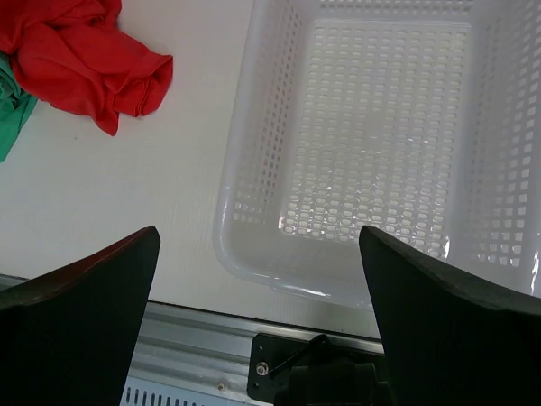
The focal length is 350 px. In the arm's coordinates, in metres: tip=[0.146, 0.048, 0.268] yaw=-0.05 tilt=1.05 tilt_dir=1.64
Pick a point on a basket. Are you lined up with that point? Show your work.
Basket: pixel (390, 110)
Spot straight below the gripper: (308, 244)
Error right in the picture ≈ 0.098 m
Error up in the picture ≈ 0.150 m
Picture right, in the arm's axes = (cos(yaw), sin(yaw)) = (cos(-0.05), sin(-0.05)) = (0.999, -0.050)
Picture up, in the arm's axes = (-sin(yaw), cos(yaw)) = (0.050, 0.999)
Move = error right × picture right + error up × picture up = 0.098 × (0.999, -0.050) + 0.150 × (0.050, 0.999) = (0.105, 0.145) m
Target = tip + move = (0.146, 0.048) + (0.105, 0.145) = (0.251, 0.193) m
Distance to move = √(0.105² + 0.145²) = 0.179 m
Lined up (within 0.02 m)? 0.179 ≥ 0.02, so no
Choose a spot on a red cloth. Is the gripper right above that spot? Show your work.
Red cloth: pixel (52, 20)
Spot straight below the gripper: (308, 244)
Error right in the picture ≈ -0.296 m
Error up in the picture ≈ 0.270 m
Picture right, in the arm's axes = (cos(yaw), sin(yaw)) = (cos(-0.05), sin(-0.05)) = (0.999, -0.050)
Picture up, in the arm's axes = (-sin(yaw), cos(yaw)) = (0.050, 0.999)
Move = error right × picture right + error up × picture up = -0.296 × (0.999, -0.050) + 0.270 × (0.050, 0.999) = (-0.282, 0.285) m
Target = tip + move = (0.146, 0.048) + (-0.282, 0.285) = (-0.136, 0.333) m
Distance to move = √((-0.282)² + 0.285²) = 0.401 m
Lined up (within 0.02 m)? 0.401 ≥ 0.02, so no
